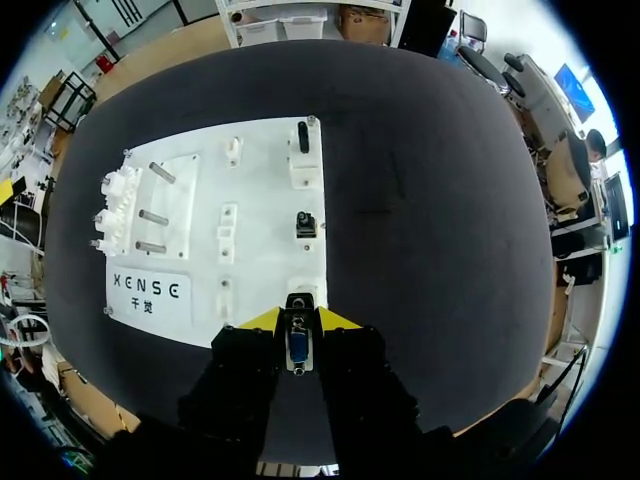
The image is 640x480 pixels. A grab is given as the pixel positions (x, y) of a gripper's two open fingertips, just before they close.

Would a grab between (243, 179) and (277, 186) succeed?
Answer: No

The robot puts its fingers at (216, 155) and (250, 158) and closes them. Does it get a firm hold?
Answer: Yes

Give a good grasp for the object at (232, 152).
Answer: [[221, 150], [249, 151]]

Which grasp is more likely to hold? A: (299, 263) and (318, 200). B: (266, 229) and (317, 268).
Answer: A

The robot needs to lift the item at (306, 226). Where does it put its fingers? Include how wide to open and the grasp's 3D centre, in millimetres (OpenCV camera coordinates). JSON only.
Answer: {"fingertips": [[285, 229], [328, 228]], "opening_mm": 39, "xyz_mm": [-1, -4, 189]}

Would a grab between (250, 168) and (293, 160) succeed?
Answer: No

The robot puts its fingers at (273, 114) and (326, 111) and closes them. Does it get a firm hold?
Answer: No

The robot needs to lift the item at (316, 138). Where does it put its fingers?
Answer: [[283, 147], [325, 146]]

